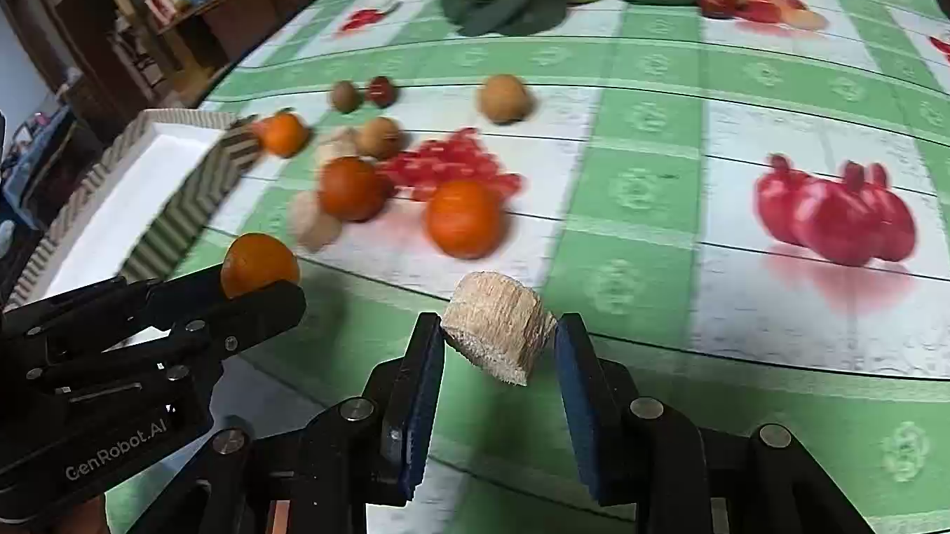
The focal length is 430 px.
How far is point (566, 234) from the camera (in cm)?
17.8
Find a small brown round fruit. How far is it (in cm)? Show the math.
Position in the image: (505, 100)
Opposite edges: (490, 77), (516, 121)
Size in the image = sqrt((516 - 490)**2 + (121 - 77)**2) = 51 px
Actual size ~ 2.7 cm
Depth = focal length * actual size / size in the image = 430 * 2.7 / 51 = 22.8 cm
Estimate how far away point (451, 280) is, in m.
0.177
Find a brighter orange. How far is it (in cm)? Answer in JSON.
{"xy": [256, 262], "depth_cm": 14.9}
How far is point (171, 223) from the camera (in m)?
0.230
